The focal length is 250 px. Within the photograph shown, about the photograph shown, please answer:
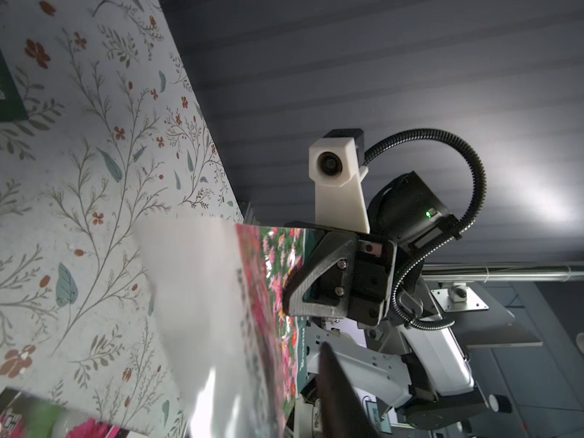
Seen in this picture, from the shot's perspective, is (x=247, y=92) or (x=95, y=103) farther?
(x=247, y=92)

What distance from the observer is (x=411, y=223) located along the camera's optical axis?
0.245m

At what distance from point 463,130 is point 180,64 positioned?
499 millimetres

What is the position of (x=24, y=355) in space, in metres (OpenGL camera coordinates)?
(-0.184, -0.088, -0.158)

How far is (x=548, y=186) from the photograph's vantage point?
0.534 m

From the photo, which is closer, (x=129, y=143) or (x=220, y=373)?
(x=220, y=373)

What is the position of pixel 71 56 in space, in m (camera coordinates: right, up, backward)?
(-0.189, 0.130, -0.200)

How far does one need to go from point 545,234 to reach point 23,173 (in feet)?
3.015

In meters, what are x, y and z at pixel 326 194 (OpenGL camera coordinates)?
(0.028, 0.019, -0.208)

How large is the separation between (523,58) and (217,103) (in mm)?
501

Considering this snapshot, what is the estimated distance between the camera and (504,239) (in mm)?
645

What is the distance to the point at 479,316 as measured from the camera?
2.302ft

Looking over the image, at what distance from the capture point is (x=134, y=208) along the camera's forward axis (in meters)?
0.259

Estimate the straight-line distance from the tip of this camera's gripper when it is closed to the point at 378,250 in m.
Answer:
0.142

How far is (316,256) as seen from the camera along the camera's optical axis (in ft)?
0.596

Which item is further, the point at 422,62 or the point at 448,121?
the point at 448,121

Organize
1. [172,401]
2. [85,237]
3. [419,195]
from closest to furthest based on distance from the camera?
[85,237] < [419,195] < [172,401]

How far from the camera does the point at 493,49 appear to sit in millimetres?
386

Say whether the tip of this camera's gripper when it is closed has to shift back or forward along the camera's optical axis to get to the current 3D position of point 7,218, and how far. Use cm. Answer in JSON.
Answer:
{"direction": "forward", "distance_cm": 5.7}

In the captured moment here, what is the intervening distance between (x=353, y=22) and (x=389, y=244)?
1.111 feet

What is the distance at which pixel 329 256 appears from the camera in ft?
0.602

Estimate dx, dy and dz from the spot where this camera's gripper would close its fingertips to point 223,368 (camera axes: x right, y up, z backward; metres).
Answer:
(-0.021, -0.003, 0.002)

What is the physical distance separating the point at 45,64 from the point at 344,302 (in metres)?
0.294

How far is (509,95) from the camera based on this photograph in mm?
426

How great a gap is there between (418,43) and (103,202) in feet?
1.537

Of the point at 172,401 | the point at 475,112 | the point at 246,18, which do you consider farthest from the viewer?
the point at 475,112

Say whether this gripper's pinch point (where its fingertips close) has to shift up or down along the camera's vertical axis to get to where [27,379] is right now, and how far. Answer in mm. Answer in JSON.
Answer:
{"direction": "down", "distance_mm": 53}
